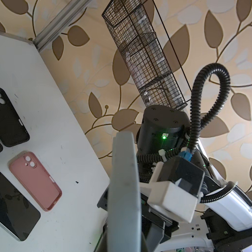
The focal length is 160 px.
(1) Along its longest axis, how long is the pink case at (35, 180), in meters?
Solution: 0.157 m
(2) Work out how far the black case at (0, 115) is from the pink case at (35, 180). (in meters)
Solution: 0.178 m
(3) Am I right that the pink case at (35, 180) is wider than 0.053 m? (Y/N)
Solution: Y
